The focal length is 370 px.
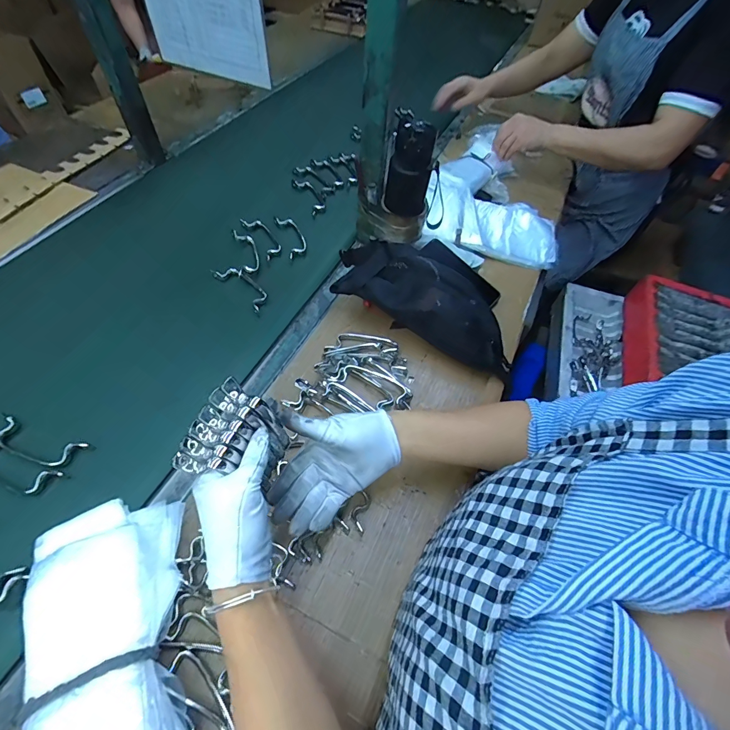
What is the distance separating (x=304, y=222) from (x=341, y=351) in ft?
1.057

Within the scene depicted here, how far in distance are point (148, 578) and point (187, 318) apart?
2.035 ft

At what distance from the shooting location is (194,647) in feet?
1.252

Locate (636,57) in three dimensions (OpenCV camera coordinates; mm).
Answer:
(588, -667, 813)

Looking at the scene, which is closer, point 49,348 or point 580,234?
point 49,348

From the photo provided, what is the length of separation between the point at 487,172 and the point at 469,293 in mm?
432

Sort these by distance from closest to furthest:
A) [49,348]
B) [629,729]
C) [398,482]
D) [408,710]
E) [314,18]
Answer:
1. [629,729]
2. [408,710]
3. [398,482]
4. [49,348]
5. [314,18]

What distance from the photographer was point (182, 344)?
0.887 meters

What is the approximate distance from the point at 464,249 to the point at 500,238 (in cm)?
7.9

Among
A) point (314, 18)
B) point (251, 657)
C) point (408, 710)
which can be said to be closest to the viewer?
point (408, 710)

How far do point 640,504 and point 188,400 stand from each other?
0.914 metres

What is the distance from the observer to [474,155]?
2.908 feet

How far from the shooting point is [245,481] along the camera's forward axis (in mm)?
328

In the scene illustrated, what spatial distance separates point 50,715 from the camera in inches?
11.86

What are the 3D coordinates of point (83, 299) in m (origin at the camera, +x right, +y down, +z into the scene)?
(-0.593, -0.138, 0.791)

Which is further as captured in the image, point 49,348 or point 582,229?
point 582,229

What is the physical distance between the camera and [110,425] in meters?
0.875

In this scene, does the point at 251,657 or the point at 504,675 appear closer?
the point at 504,675

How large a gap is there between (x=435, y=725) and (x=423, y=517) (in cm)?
27.0

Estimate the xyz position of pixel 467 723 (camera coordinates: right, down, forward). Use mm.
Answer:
(53, 186, 195)

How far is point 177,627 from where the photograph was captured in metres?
0.381

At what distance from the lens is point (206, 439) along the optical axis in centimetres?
34.6

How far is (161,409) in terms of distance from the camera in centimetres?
91.0
